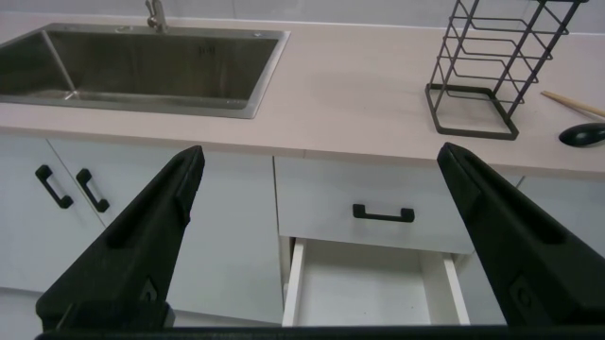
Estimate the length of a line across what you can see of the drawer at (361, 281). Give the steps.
Real span: about 32.4 cm
Edge pixels: (288, 282), (457, 281)
Apparent span = sqrt((457 - 288)^2 + (282 - 281)^2) = 169 px
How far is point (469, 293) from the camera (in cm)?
68.6
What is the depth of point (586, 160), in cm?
43.6
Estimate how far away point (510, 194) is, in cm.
9.5
